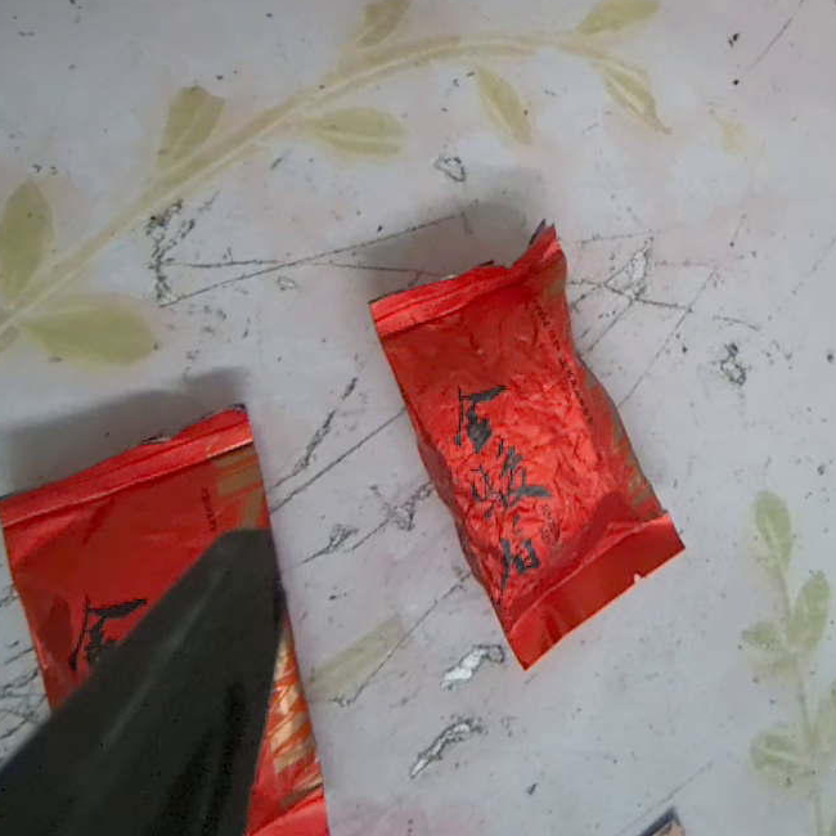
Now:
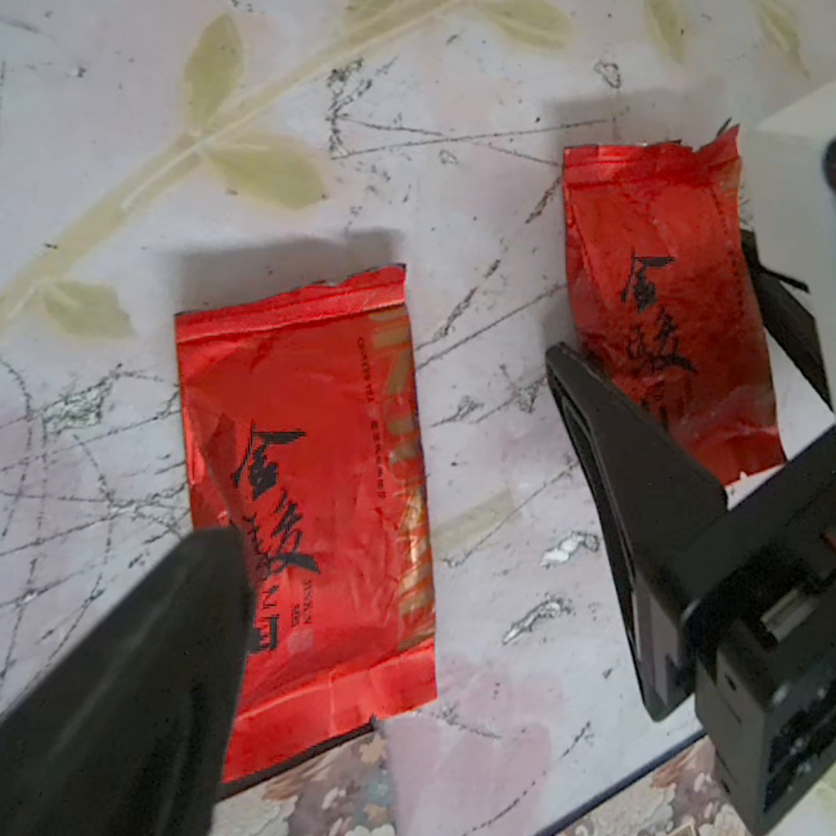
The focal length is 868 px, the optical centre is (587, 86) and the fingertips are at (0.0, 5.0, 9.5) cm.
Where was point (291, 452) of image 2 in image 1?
[133, 622]
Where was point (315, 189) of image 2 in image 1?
[146, 341]
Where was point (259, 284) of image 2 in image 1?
[93, 450]
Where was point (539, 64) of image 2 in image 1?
[374, 172]
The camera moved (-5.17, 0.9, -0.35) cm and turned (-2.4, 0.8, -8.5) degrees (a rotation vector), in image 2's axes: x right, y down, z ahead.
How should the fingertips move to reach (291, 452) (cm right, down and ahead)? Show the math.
Same point in image 1: (133, 622)
Lens distortion: small
Without the rotation = (133, 622) rotated by (2.4, -0.8, 8.5) degrees = (57, 505)
Disparity in x = 57 − 291 = -234 px
Pixels from centre = 57 − 587 = -530 px
Depth = (focal length × move right − pixels from centre × move ahead) ÷ disparity = (868 × (-5.17) − (-530) × (-0.35)) ÷ (-234) = (-4487.56 − 185.5) ÷ (-234) = -4673.06 ÷ (-234) = 20.0 cm
Right of the camera ≈ -6.8 cm
Down from the camera ≈ 7.9 cm
From the fingertips = (right, down, depth) − fingertips = (-6.8, 7.9, 20.0) − (0.0, 5.0, 9.5) = (-6.8, 2.9, 10.5) cm
Between the fingers? no
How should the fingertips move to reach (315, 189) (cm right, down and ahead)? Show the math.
Same point in image 1: (146, 341)
Lens distortion: small
Without the rotation = (146, 341) rotated by (2.4, -0.8, 8.5) degrees = (105, 235)
Disparity in x = 105 − 315 = -210 px
Pixels from centre = 105 − 587 = -482 px
Depth = (focal length × move right − pixels from centre × move ahead) ÷ disparity = (868 × (-5.17) − (-482) × (-0.35)) ÷ (-210) = (-4487.56 − 168.7) ÷ (-210) = -4656.26 ÷ (-210) = 22.2 cm
Right of the camera = (x − centre x) × depth ÷ focal length = (315 − 587) × 22.2 ÷ 868 = -7.0 cm
Down from the camera = (y − centre y) × depth ÷ focal length = (189 − 86) × 22.2 ÷ 868 = 2.6 cm
From the fingertips = (right, down, depth) − fingertips = (-7.0, 2.6, 22.2) − (0.0, 5.0, 9.5) = (-7.0, -2.4, 12.7) cm
Between the fingers? no
